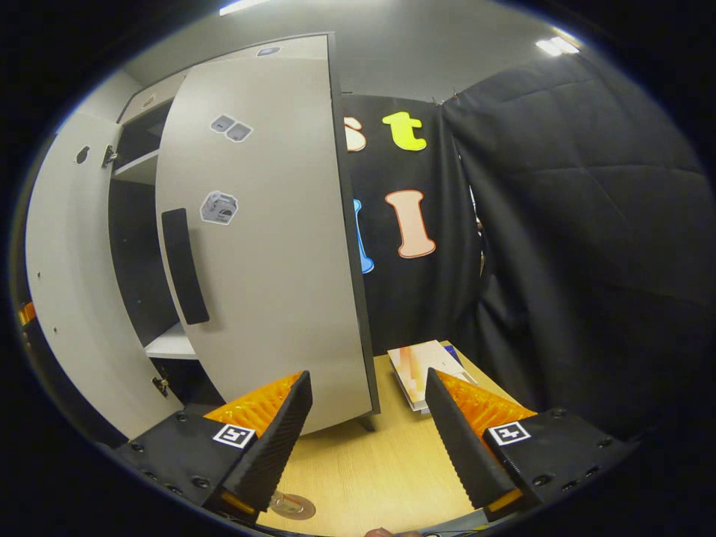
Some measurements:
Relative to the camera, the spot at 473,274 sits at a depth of 38.0 in.
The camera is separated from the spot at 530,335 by 27.0 in.
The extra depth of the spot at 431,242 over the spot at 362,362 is 22.4 in.
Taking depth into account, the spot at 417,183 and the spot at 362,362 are 33.2 in apart.
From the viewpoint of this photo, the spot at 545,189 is 21.2 in away.
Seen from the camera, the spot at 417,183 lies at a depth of 36.4 in.
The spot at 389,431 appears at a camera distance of 19.2 in.
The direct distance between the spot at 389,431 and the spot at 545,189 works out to 37.1 in.
